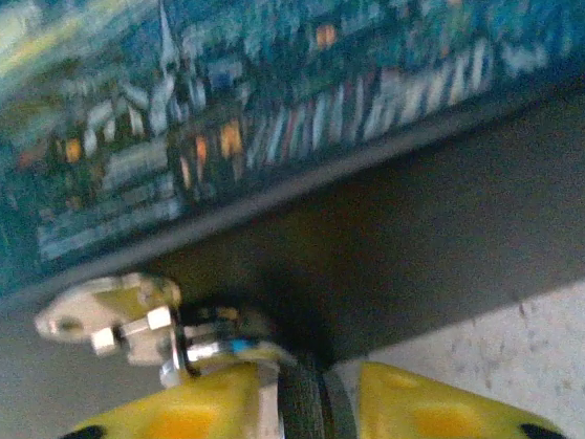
[request] Distance of the spot at pixel (199,116) from the lens?
a: 40 millimeters b: 24 millimeters c: 66 millimeters
[reply] c
[request] Estimate the distance from the camera to the spot at pixel (201,183).
a: 60 millimeters b: 28 millimeters
[reply] a
[request] Measure how far the spot at pixel (90,310) and the spot at pixel (201,183) are from each other.
a: 54 millimeters b: 27 millimeters
[reply] b
